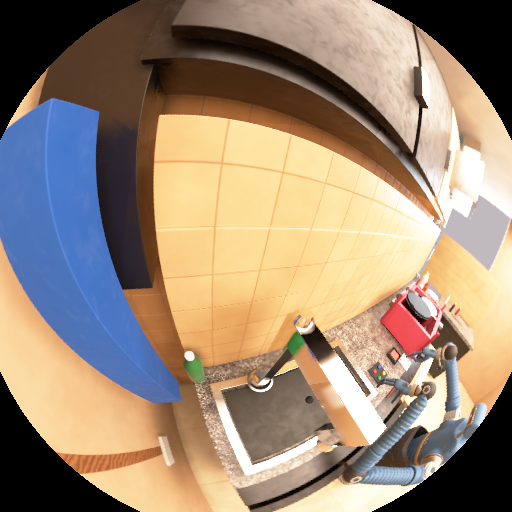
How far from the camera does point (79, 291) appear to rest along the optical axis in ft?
0.351

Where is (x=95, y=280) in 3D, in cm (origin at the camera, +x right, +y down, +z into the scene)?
(-20.1, 3.1, 14.2)

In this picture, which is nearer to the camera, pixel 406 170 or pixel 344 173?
pixel 344 173

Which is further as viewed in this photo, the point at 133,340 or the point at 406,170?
the point at 406,170

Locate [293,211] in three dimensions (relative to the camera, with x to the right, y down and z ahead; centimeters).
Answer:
(8.4, -9.9, 36.2)

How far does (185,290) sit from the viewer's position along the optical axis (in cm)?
37.6

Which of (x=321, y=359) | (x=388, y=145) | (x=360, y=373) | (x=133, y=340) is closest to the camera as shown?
(x=133, y=340)

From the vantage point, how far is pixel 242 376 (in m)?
0.675

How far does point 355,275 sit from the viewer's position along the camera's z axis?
0.680 m

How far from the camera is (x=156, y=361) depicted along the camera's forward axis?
1.126 ft

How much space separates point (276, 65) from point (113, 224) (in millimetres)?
401

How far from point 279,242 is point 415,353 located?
999 mm

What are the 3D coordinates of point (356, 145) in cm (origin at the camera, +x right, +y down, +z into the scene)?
(37.5, -41.2, 45.8)

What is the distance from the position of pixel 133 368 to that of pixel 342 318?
114.7 cm

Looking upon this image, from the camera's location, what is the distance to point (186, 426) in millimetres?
840

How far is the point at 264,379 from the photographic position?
558mm

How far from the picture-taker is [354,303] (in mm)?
915

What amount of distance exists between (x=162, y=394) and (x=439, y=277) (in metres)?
3.818

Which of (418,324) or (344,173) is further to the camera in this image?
(418,324)

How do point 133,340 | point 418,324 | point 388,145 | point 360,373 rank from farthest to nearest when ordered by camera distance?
point 418,324
point 360,373
point 388,145
point 133,340

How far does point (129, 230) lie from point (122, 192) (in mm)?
73

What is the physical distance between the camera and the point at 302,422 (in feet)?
1.579

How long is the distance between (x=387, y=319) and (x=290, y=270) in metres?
1.207
